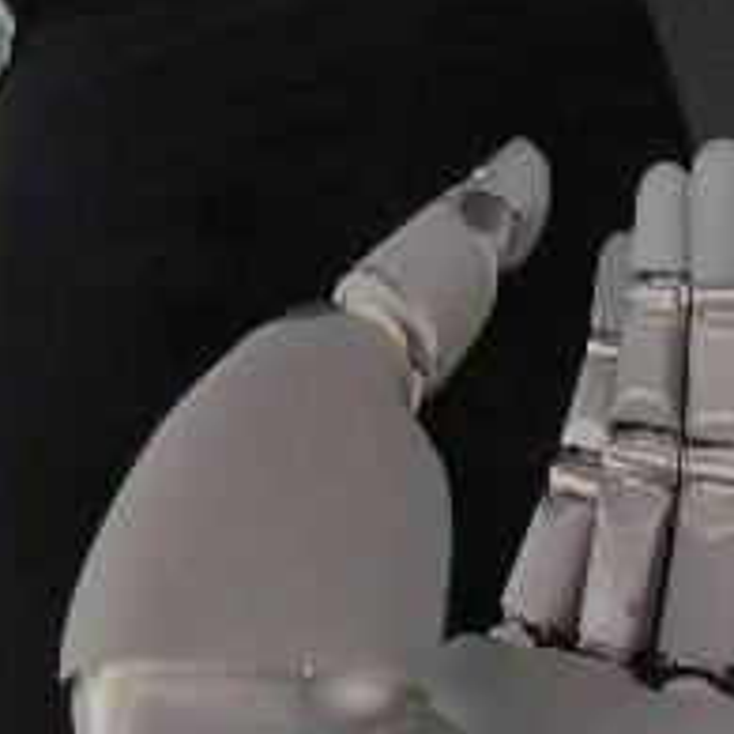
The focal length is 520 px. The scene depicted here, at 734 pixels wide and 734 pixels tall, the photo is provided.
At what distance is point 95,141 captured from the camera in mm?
1053

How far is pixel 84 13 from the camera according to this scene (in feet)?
4.245

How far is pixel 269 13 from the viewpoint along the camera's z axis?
1.034 m

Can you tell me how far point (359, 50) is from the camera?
0.908 meters

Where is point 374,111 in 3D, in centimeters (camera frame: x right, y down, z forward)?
(0.5, -35.2, 84.4)

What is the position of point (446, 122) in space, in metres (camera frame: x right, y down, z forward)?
(0.121, -0.320, 0.790)

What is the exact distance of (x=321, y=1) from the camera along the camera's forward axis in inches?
39.19

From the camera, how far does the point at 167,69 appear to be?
107.3 centimetres

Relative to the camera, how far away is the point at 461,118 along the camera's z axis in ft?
2.577

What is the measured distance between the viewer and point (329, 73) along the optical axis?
2.983 ft

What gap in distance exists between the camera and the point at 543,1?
2.722 ft
